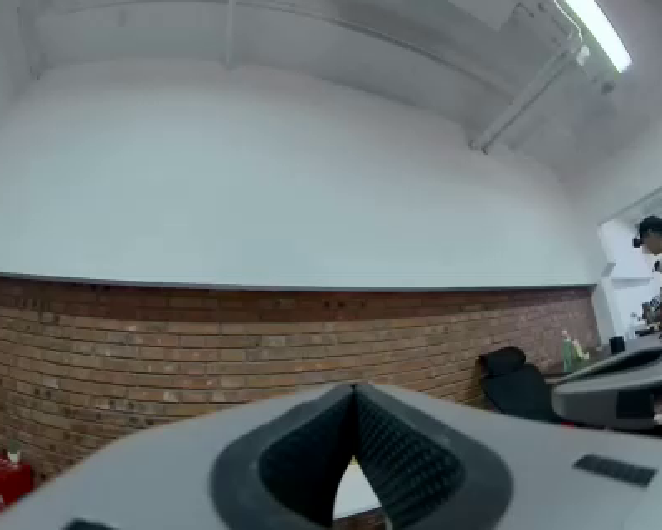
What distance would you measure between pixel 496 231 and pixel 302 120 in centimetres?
158.7

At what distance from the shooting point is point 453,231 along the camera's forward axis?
1.488 metres

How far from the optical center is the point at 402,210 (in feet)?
4.674

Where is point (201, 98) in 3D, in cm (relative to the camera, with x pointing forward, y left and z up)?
(132.6, 82.8, 103.9)

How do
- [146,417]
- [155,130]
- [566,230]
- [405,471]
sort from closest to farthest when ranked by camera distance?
[405,471]
[146,417]
[155,130]
[566,230]

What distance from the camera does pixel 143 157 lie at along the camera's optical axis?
109.2cm

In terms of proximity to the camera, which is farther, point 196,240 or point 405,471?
point 196,240

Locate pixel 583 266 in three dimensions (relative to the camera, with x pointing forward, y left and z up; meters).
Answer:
(1.976, -2.726, -0.021)

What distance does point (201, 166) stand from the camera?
116.4 cm

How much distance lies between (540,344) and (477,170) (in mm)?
1541

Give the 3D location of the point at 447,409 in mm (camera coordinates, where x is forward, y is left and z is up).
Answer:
(78, -41, -53)

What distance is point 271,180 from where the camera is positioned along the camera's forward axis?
124.8 centimetres

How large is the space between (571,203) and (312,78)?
136.38 inches

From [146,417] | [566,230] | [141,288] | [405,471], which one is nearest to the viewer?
[405,471]

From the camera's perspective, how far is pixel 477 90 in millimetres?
1760

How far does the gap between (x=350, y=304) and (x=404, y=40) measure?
1.913m

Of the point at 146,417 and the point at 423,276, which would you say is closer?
the point at 146,417

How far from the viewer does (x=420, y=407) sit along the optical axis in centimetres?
8.0

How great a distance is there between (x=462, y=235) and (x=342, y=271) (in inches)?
35.21

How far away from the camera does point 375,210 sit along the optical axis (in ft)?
4.483

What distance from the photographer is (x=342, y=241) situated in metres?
1.233

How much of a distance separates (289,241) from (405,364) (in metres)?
0.865

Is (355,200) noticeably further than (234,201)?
Yes
